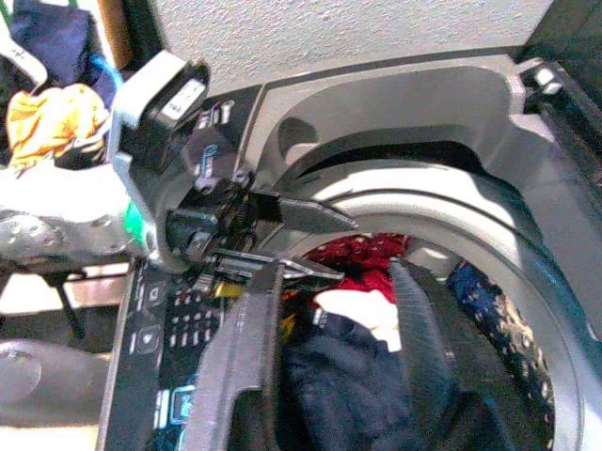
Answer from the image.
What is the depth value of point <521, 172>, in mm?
It's roughly 378 millimetres from the lens.

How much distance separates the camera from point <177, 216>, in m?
0.201 metres, roughly.

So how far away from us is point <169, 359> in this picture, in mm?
253 millimetres from the camera.

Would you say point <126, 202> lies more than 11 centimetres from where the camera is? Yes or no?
Yes

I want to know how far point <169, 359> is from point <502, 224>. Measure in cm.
approx 37.0 centimetres

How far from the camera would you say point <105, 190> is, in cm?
21.5 centimetres or so.

